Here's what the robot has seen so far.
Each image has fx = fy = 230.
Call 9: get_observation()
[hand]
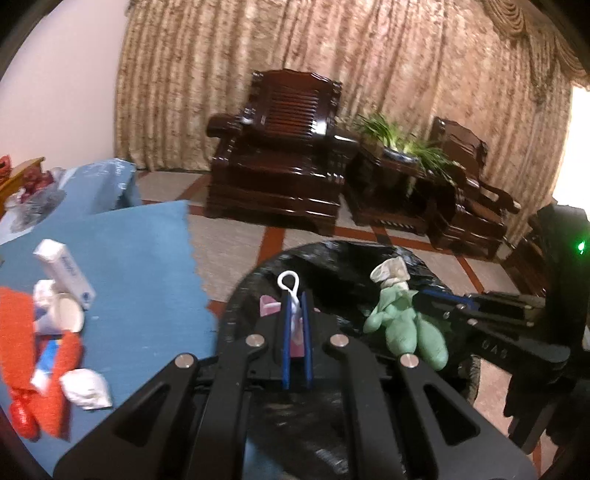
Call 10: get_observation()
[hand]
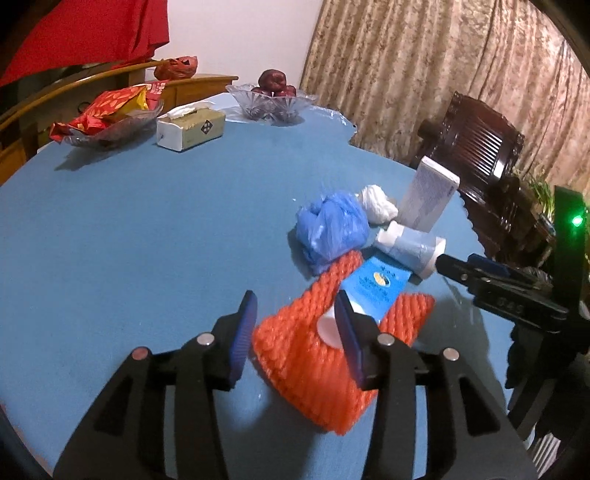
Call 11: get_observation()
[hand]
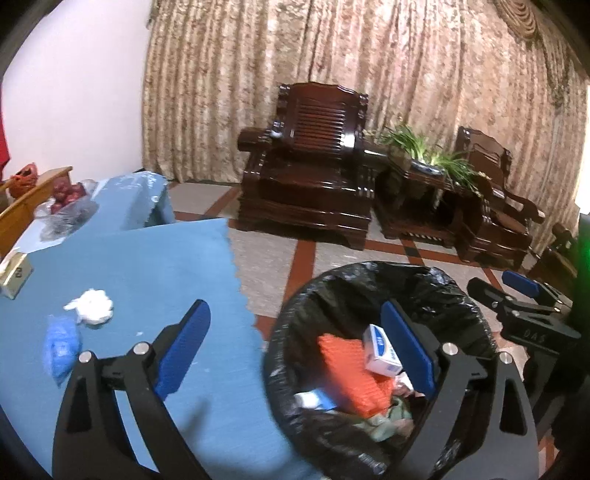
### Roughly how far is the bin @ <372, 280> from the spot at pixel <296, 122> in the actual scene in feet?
Around 5.3 ft.

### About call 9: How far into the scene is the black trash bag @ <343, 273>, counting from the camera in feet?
About 1.2 ft.

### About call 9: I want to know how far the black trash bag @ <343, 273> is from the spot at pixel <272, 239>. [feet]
Roughly 3.1 ft in a straight line.

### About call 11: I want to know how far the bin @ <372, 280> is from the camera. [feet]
The camera is 1.2 ft from the bin @ <372, 280>.

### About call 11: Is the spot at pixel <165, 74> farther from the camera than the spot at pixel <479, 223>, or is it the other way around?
The spot at pixel <165, 74> lies farther out.

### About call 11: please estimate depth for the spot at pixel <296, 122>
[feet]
It's about 5.3 ft away.

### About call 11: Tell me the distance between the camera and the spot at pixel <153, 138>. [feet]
Somewhere near 6.4 ft.

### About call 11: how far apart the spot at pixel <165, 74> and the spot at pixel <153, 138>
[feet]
~2.4 ft

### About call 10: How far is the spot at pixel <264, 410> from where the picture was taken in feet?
I'd estimate 0.4 ft.

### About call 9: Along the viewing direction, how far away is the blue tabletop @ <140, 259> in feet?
It's about 1.0 ft away.

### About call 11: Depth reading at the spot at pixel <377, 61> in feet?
Looks like 4.5 ft.

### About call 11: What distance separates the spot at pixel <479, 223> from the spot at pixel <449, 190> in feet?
About 1.1 ft apart.

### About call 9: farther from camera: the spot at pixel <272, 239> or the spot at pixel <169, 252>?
Farther: the spot at pixel <272, 239>

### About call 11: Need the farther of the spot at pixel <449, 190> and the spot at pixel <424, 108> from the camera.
The spot at pixel <424, 108> is further.

